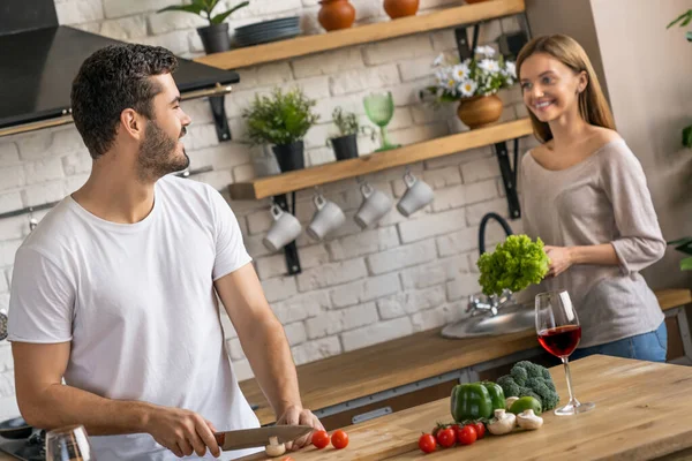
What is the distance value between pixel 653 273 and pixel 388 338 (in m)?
1.09

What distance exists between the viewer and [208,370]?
2441mm

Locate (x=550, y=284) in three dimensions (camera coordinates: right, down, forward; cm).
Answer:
(67, 17, 341)

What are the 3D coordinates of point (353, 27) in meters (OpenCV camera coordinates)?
(0.03, -0.80, 4.09)

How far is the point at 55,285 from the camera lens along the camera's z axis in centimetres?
228

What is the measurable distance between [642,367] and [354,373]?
1.45 m

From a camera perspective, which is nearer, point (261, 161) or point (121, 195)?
point (121, 195)

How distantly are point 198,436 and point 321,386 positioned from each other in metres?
1.46

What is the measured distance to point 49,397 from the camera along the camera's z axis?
224cm

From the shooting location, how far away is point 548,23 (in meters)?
4.26

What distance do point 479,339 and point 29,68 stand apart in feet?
5.87

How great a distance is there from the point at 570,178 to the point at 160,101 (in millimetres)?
1472

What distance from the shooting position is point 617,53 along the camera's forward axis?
4.04m

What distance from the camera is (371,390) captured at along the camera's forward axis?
347cm

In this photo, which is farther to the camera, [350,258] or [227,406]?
[350,258]

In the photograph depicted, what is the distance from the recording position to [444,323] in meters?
4.33

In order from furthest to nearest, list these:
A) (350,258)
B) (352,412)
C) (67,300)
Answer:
(350,258) → (352,412) → (67,300)

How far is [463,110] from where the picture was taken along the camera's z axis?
411 centimetres

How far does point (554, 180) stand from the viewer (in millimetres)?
3354

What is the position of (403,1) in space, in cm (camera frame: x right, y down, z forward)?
(22, -88, 404)

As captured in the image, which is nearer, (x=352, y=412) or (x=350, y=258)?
(x=352, y=412)

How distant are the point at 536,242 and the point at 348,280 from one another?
1.16 meters

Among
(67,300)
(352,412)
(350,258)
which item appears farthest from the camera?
(350,258)
